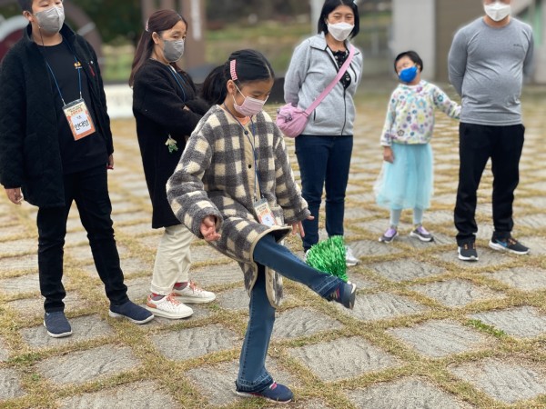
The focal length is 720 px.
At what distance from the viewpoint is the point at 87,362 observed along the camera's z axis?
133 inches

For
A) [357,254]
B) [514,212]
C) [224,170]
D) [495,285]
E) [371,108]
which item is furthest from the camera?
[371,108]

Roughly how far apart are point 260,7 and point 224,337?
32719 millimetres

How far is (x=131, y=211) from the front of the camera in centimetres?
670

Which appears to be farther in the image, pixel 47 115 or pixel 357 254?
pixel 357 254

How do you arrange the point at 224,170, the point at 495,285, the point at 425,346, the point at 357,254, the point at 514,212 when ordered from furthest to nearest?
the point at 514,212 > the point at 357,254 > the point at 495,285 > the point at 425,346 > the point at 224,170

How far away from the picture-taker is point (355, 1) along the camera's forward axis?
4.47 meters

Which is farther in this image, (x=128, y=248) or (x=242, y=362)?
(x=128, y=248)

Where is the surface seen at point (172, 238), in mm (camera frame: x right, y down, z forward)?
(-549, 186, 3957)

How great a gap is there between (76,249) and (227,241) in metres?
3.01

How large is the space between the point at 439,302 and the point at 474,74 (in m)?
1.58

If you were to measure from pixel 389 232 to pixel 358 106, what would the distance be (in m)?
10.6

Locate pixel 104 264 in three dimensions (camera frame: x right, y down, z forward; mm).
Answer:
(-897, 317, 3848)

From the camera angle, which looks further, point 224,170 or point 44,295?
point 44,295

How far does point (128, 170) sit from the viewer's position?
9.08m

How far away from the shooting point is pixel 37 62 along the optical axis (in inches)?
136

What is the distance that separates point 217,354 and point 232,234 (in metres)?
0.90

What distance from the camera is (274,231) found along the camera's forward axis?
8.93ft

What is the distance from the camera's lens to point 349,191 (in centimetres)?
713

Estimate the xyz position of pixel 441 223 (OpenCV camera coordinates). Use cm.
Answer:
(135, 15, 580)

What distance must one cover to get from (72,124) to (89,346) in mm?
1091

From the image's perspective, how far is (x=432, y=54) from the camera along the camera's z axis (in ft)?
61.9

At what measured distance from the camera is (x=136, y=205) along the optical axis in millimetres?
6930
